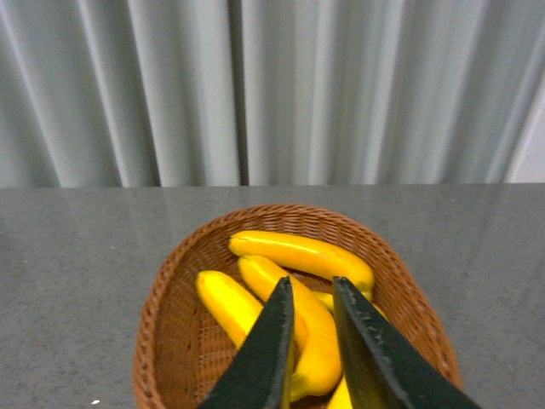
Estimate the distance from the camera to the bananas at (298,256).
Maybe 40.1 centimetres.
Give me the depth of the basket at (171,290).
Looks like 34.1 centimetres.
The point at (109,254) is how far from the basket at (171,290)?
18.5 centimetres
